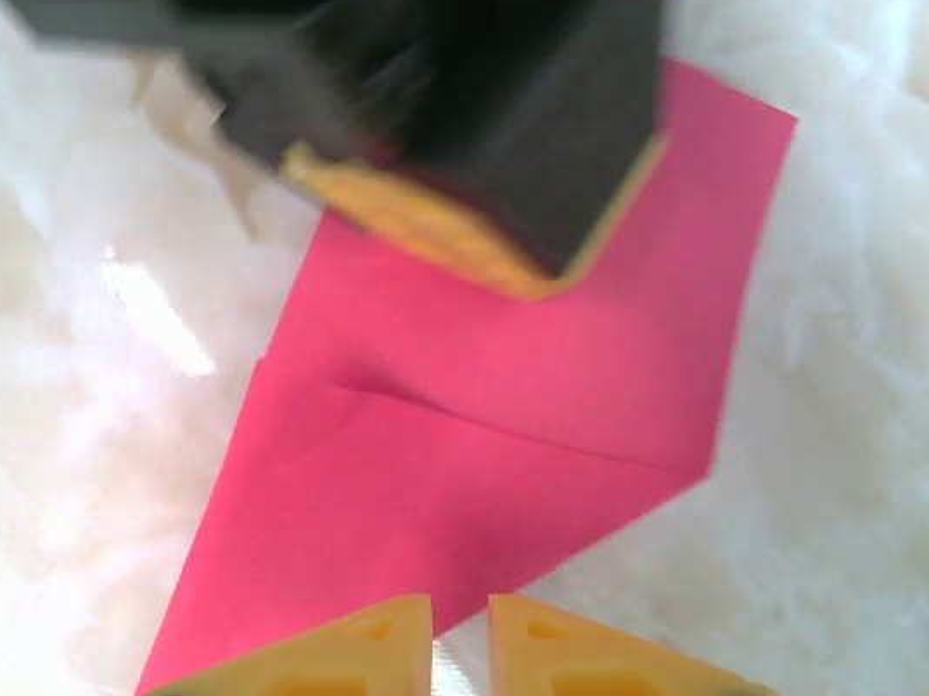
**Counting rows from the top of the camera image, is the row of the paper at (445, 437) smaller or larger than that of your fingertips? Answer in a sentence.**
The row number is smaller for the paper at (445, 437).

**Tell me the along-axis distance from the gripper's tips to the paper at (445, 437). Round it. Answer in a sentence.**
Depth-wise, along the approach, the paper at (445, 437) lies in front of the fingers by 2 in.

